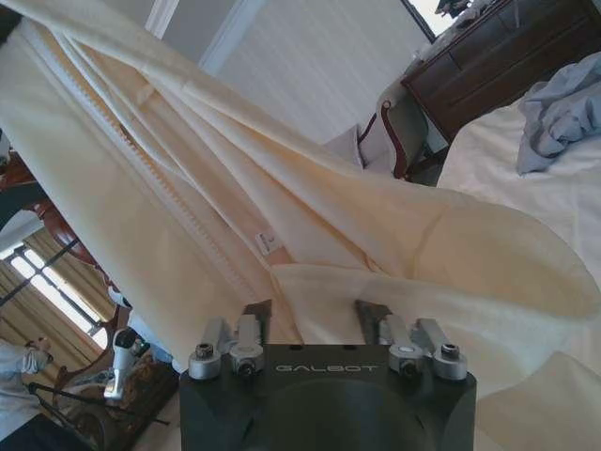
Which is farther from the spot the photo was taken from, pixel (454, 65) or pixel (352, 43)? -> pixel (352, 43)
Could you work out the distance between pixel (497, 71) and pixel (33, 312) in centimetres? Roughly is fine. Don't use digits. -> five hundred ten centimetres
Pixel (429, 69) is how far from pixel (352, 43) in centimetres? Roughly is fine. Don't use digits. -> ninety-four centimetres
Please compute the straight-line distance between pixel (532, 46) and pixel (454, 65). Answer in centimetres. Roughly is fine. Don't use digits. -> forty-eight centimetres
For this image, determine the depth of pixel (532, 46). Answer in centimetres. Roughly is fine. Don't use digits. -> two hundred thirty-eight centimetres
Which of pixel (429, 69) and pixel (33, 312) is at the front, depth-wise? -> pixel (429, 69)
